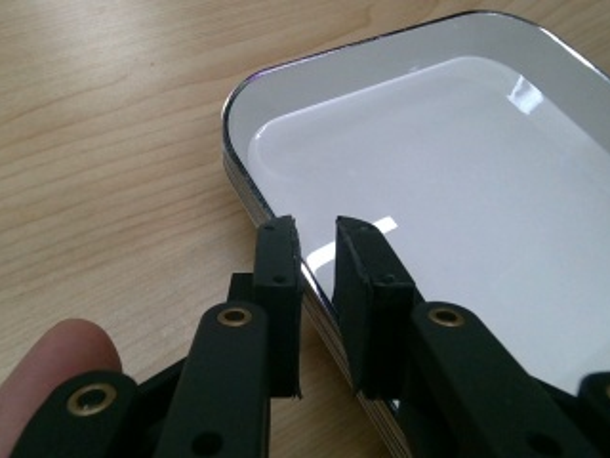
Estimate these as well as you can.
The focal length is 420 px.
Is point column 122, row 426 nearer to the camera than point column 311, row 182, or the other way round? Answer: point column 122, row 426
Along the viewing direction, how far away is point column 447, row 54? Report lengths in m. No need to be exact. Answer: 0.19 m
Please tell me the depth of point column 182, row 275 as seen from the camera. Report lengths in m. No need to be exact. Answer: 0.14 m
camera to point column 405, row 166 distance pls
Report lengths in m. No need to be exact. Answer: 0.17 m
Tell me how far into the scene point column 29, row 336 sits, measured from the camera. Report lengths in m. No need to be exact. Answer: 0.12 m
How far from point column 122, row 426 is point column 405, row 166? Report lengths in m. No need to be exact. Answer: 0.14 m
In three-dimensional space, how far apart are point column 29, row 336 and point column 182, row 275? Report lengths in m. No need to be exact. Answer: 0.05 m
Tell me the distance from the viewpoint to point column 170, row 170. Report lengths in m. No need to be exact. Answer: 0.15 m
